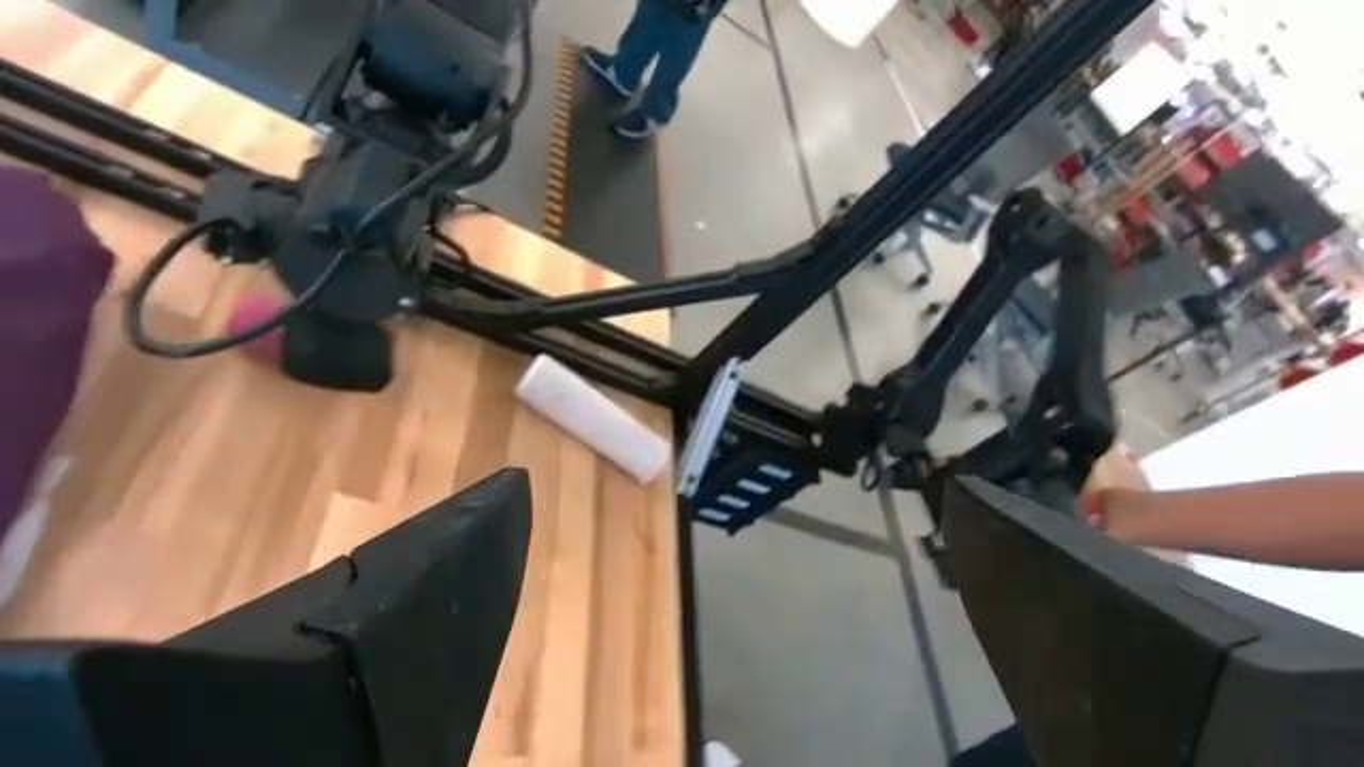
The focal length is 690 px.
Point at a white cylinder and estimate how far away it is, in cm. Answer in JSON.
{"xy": [597, 416], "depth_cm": 67.3}
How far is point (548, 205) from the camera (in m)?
2.373
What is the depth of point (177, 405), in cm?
49.2
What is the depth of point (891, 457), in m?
0.903
